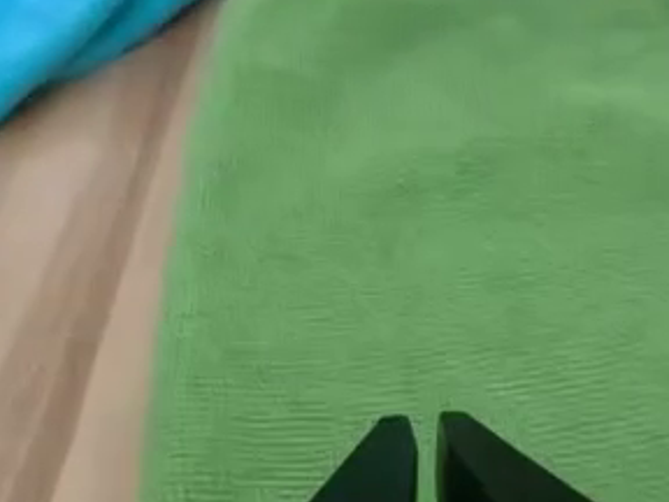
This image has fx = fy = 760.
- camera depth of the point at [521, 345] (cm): 17.2
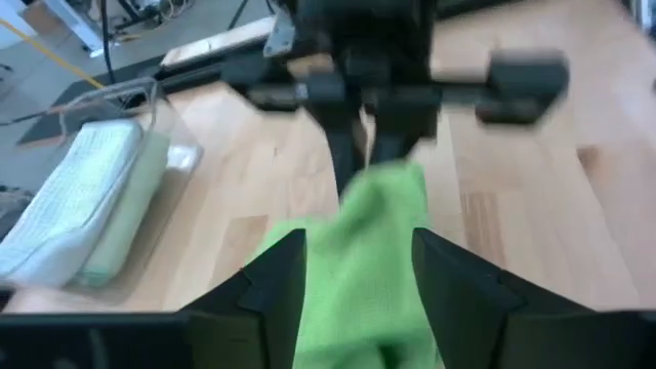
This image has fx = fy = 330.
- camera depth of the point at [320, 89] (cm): 18.4
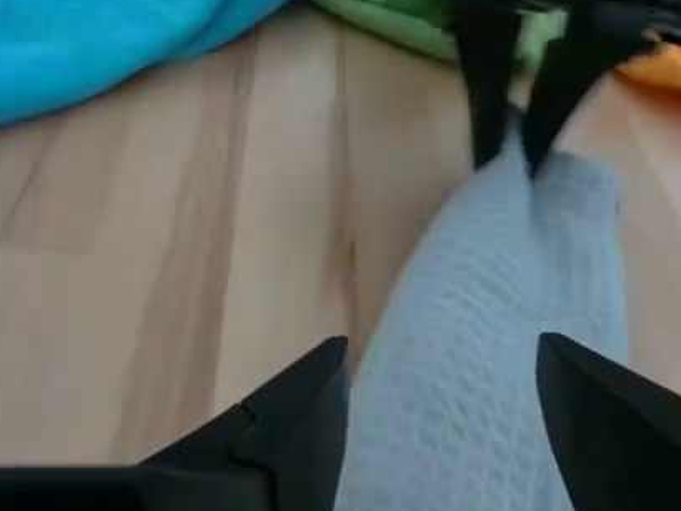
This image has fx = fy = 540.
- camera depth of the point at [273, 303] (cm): 19.2
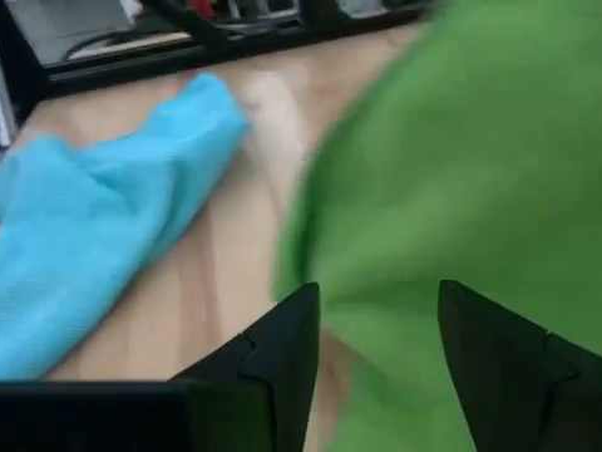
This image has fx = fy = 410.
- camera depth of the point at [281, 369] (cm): 6.5
